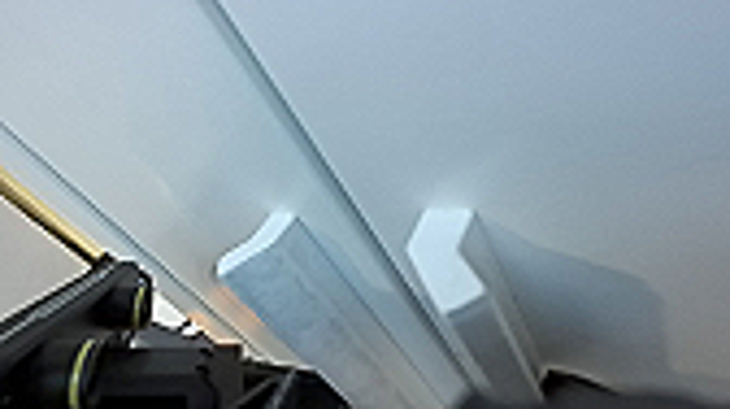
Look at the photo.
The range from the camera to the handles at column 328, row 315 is 0.15 m.
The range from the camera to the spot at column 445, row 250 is 0.09 m.
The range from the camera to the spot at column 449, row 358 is 0.16 m.
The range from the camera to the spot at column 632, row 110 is 0.06 m.
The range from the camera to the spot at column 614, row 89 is 0.06 m.
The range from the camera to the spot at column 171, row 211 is 0.21 m.
